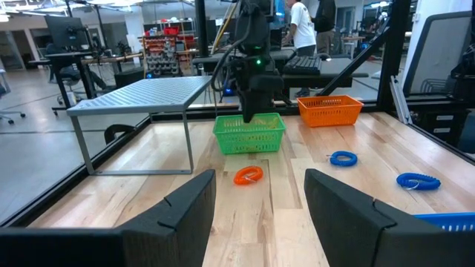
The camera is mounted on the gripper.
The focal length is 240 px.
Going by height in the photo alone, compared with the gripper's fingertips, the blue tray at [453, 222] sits lower.
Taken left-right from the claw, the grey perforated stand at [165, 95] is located 16 cm left.
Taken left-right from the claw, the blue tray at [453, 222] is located 20 cm right.
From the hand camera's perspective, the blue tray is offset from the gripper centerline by 11 cm down.
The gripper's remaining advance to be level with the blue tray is 10 cm.
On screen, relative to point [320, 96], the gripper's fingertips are lower.
